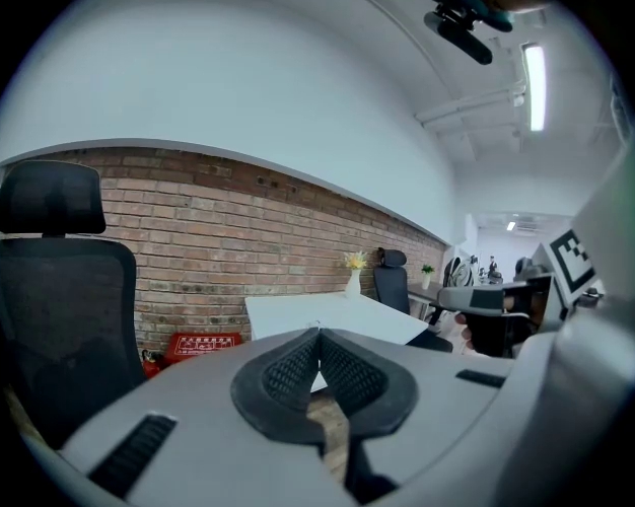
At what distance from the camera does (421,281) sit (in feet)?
6.466

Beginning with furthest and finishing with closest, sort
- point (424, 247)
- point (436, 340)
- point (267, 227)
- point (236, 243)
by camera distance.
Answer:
point (424, 247), point (436, 340), point (267, 227), point (236, 243)

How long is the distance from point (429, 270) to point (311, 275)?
1382 mm

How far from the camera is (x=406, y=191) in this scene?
1.257 m

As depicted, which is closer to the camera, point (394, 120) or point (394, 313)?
point (394, 313)

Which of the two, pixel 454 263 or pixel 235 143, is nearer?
pixel 235 143

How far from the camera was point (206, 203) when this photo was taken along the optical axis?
0.626 m

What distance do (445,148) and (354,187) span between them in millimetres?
2847

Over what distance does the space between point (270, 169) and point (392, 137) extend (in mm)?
1139

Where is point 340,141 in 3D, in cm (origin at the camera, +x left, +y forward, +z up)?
(-14.2, 82.1, 69.6)

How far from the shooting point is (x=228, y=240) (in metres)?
0.705

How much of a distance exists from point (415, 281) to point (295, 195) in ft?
6.199

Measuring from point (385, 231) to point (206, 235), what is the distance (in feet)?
4.488

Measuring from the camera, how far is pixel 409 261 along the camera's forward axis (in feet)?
5.479

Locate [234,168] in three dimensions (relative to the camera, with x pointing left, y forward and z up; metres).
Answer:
(0.421, 0.668, 0.432)

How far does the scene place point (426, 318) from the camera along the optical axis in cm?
236.7

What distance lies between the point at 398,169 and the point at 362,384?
60.21 inches

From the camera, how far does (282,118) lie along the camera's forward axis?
62.4 cm

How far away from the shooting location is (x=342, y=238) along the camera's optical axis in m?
1.078

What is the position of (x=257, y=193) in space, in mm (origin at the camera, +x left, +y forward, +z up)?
(318, 747, 319)

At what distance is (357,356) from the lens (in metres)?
0.071

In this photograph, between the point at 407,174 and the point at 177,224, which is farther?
the point at 407,174

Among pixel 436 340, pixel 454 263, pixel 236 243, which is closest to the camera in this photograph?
pixel 236 243
